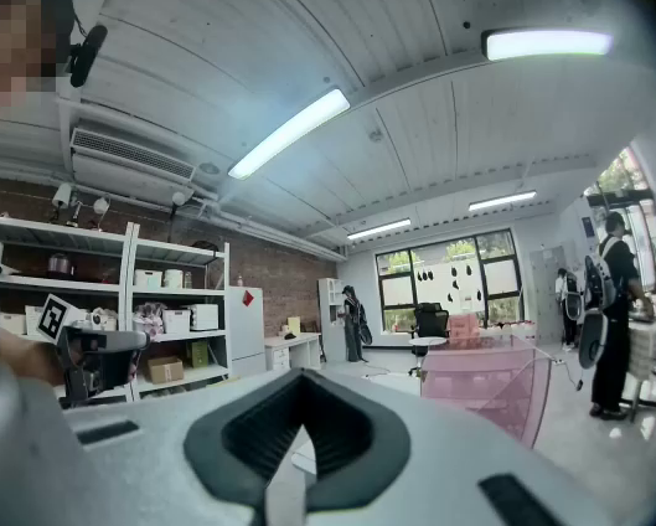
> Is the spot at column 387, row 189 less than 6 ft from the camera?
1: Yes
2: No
2
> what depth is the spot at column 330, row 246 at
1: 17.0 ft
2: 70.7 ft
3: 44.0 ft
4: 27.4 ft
1
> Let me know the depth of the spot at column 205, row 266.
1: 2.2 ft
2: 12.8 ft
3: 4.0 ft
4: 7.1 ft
4
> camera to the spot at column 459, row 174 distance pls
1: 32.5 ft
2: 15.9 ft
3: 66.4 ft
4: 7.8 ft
4
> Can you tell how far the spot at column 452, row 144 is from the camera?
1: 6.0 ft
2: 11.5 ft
1
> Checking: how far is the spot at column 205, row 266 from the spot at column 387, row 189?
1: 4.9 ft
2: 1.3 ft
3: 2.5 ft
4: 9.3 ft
4
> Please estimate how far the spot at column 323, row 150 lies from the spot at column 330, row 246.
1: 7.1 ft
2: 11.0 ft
2
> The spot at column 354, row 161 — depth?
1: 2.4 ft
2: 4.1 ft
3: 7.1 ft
3
